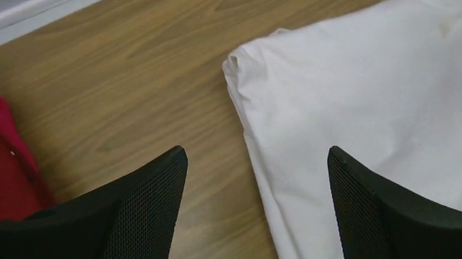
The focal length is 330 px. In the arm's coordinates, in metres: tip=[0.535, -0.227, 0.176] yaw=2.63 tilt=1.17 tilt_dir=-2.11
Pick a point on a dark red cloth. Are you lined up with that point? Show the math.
Dark red cloth: at (25, 192)
Where the gripper would land if lowered vertically: (252, 183)
Offset right in the picture ≈ -0.166 m
Offset up in the picture ≈ -0.011 m
Picture right, in the arm's axes = (cos(yaw), sin(yaw)) = (cos(2.63), sin(2.63)) = (-0.872, 0.490)
Picture up, in the arm's axes = (-sin(yaw), cos(yaw)) = (-0.490, -0.872)
Move = offset right · picture right + offset up · picture up = -0.166 · (-0.872, 0.490) + (-0.011) · (-0.490, -0.872) = (0.150, -0.072) m
Target = tip + move = (0.535, -0.227) + (0.150, -0.072) = (0.685, -0.299) m
Length of the move = √(0.150² + (-0.072)²) = 0.166 m
Lined up (within 0.02 m)? 0.166 ≥ 0.02, so no
